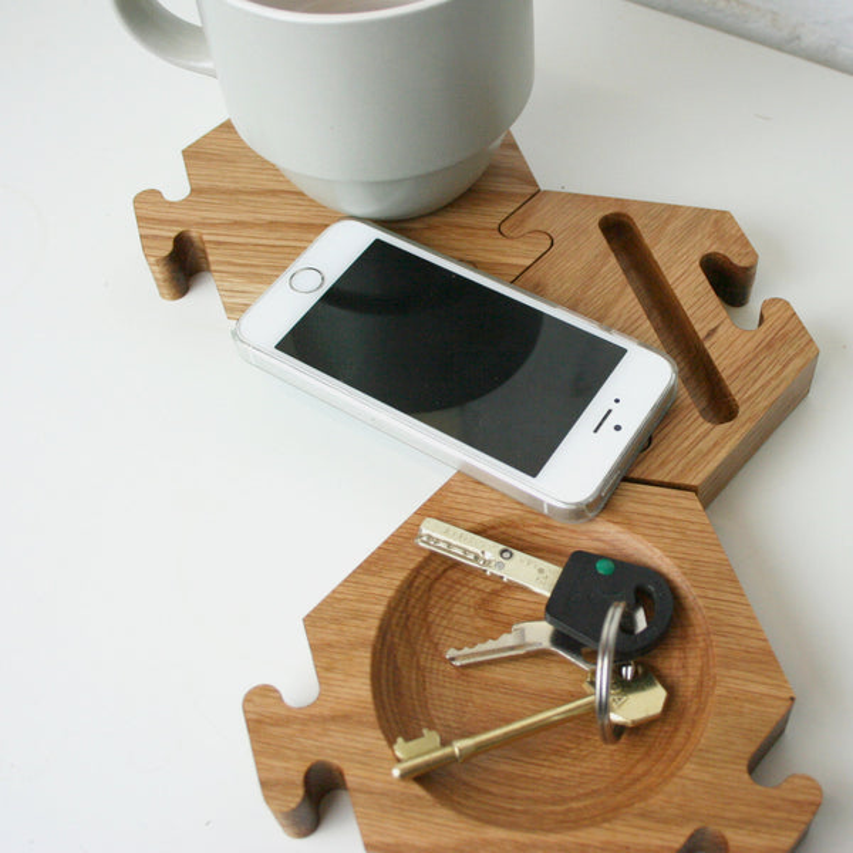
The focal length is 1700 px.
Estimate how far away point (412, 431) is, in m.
0.469
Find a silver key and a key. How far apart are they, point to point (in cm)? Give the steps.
Silver key: at (501, 565), depth ≈ 45.3 cm
Key: at (621, 712), depth ≈ 42.6 cm
Gap in the image plane ≈ 4.5 cm
Depth gap = 45.3 - 42.6 = 2.7 cm
Total distance = √(gap in the image plane² + depth gap²) = √(4.5² + 2.7²) = 5.2 cm
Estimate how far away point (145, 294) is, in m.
0.541
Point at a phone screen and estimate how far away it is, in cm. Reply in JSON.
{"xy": [455, 356], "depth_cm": 48.2}
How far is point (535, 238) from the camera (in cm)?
51.5
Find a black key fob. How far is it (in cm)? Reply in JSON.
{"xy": [600, 593], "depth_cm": 43.9}
